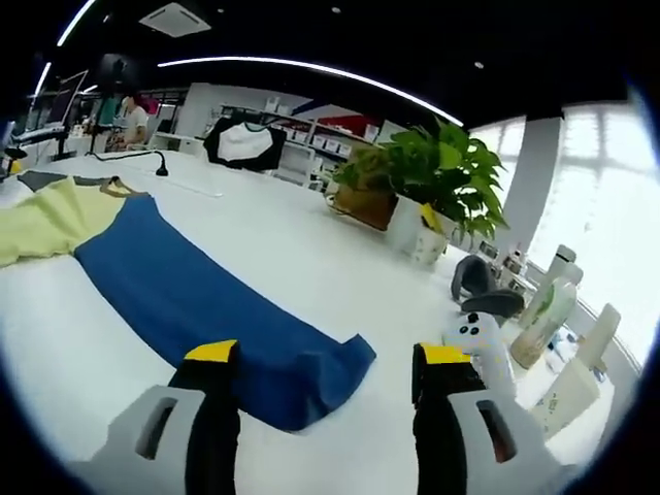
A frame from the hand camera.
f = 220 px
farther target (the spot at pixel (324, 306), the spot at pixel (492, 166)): The spot at pixel (492, 166).
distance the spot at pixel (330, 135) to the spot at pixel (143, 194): 4.898 m.
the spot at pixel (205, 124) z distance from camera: 4.646 m.
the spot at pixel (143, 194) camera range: 0.272 m.
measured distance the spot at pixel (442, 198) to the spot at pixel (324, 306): 0.387 m.
